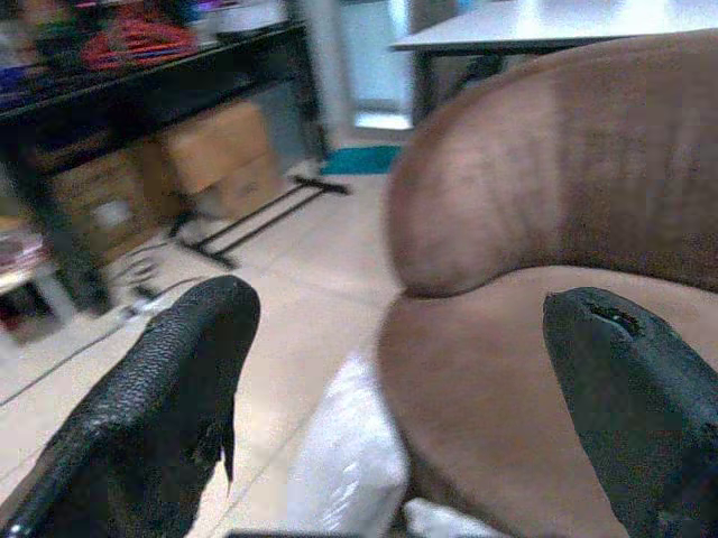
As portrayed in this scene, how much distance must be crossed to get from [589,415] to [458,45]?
1.074 meters

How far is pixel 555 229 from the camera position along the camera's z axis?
828 millimetres

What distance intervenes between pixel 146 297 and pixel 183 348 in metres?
1.620

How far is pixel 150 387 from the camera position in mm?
62

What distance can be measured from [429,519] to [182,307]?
0.551m

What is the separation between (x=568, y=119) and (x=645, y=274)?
0.303m

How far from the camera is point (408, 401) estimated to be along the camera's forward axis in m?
0.665

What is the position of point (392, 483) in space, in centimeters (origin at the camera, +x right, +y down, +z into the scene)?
(3.7, 27.6, 58.9)

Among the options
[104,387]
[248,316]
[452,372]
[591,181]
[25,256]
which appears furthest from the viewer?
[25,256]

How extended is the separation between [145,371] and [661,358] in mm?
75

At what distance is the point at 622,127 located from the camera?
74.4cm

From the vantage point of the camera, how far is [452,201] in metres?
0.762

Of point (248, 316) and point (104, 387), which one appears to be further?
point (248, 316)

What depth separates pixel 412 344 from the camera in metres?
0.732

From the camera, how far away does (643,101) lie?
73.0 centimetres

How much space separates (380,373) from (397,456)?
0.456 ft

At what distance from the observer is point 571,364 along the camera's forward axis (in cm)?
9.0

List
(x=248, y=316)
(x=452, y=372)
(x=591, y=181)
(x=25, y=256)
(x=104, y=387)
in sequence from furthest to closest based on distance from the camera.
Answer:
(x=25, y=256) → (x=591, y=181) → (x=452, y=372) → (x=248, y=316) → (x=104, y=387)

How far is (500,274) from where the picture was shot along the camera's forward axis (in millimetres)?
865

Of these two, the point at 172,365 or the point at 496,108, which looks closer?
the point at 172,365

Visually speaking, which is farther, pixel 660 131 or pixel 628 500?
pixel 660 131

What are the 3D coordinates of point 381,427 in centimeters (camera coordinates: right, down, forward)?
(2.7, 22.9, 66.3)

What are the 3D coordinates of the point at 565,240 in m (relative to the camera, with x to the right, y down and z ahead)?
(0.370, -0.054, 0.835)
